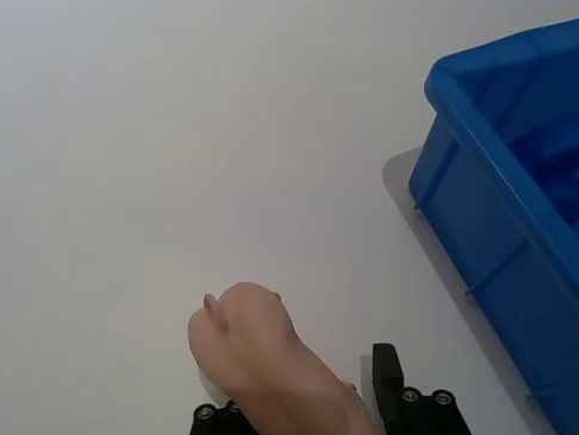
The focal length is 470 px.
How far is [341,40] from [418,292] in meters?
0.154

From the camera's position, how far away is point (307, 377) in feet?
0.497

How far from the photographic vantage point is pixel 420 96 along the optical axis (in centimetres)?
25.5

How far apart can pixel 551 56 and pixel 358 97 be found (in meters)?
0.098

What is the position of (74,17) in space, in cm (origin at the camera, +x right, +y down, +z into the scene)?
(-11.9, -11.0, 25.5)

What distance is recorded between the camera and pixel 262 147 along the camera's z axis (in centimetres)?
22.7

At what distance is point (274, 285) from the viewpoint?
7.66 inches

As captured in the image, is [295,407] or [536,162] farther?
[536,162]

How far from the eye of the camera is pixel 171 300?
0.188 meters

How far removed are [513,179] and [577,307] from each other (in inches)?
1.58

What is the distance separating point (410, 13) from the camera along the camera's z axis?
0.287 m

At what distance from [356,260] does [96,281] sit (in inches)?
4.24

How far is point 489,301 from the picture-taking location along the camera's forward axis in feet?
0.611

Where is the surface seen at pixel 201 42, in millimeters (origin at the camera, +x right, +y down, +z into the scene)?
(-48, -97, 256)

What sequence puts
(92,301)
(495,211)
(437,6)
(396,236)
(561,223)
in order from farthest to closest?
1. (437,6)
2. (396,236)
3. (92,301)
4. (495,211)
5. (561,223)

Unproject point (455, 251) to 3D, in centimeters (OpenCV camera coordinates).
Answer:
(7.1, 1.5, 20.0)

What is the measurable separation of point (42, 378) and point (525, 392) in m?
0.181

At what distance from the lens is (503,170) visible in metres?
0.141

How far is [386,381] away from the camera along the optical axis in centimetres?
16.1

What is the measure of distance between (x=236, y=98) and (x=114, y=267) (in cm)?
10.4

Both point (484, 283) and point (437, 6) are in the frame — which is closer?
point (484, 283)

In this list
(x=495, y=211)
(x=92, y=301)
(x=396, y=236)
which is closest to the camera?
(x=495, y=211)

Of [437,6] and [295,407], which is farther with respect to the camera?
[437,6]
